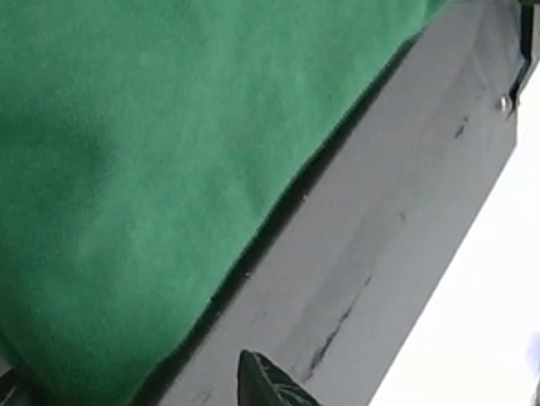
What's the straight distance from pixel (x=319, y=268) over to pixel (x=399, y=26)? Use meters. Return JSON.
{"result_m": 0.077}
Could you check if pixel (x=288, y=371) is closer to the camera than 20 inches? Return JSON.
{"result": true}
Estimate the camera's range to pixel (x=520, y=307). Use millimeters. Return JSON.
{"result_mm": 553}
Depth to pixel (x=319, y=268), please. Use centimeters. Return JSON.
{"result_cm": 24.4}
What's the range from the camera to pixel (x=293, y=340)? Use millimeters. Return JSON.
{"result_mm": 239}
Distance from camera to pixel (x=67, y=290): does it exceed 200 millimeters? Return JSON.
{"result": false}
